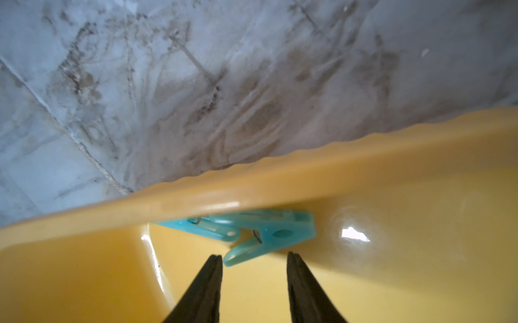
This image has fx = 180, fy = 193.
Question: What lateral and vertical jog brings the TCP onto the line toward the teal clothespin at pixel x=281, y=228? Measure in cm. Round it.
Answer: right 1, then up 2

Question: i need the depth for the teal clothespin at pixel x=281, y=228
Measure in cm. Round it. Leave out the unit.
Answer: 9

